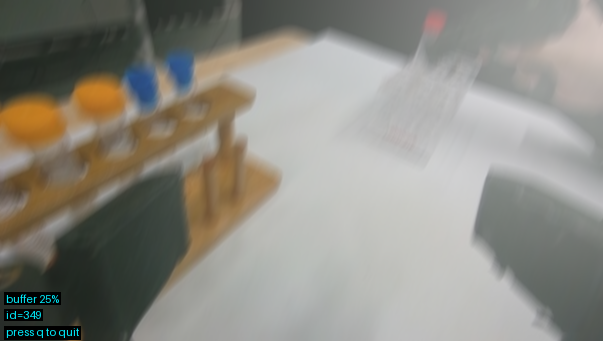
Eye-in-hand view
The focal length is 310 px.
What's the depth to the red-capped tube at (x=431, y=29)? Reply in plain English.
From the viewpoint of this photo, the red-capped tube at (x=431, y=29) is 34.4 cm away.
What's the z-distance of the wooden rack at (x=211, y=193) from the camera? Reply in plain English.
The image puts the wooden rack at (x=211, y=193) at a depth of 21.5 cm.
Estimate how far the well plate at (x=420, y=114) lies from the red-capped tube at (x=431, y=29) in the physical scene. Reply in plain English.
In the real scene, the red-capped tube at (x=431, y=29) and the well plate at (x=420, y=114) are separated by 10.1 cm, point to point.
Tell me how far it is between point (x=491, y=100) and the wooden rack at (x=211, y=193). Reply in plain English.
Taking depth into account, point (x=491, y=100) and the wooden rack at (x=211, y=193) are 48.4 cm apart.
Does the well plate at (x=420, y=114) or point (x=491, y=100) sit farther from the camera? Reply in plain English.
Between point (x=491, y=100) and the well plate at (x=420, y=114), the one that lies farther from the camera is point (x=491, y=100).
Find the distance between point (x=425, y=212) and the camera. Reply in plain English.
The depth of point (x=425, y=212) is 29.3 cm.
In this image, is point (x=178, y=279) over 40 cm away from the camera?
No
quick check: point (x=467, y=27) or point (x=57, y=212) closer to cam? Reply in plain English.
Of point (x=467, y=27) and point (x=57, y=212), the one in front from the camera's view is point (x=57, y=212).
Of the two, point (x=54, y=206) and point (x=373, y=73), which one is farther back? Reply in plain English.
As for point (x=54, y=206) and point (x=373, y=73), the farther away is point (x=373, y=73).
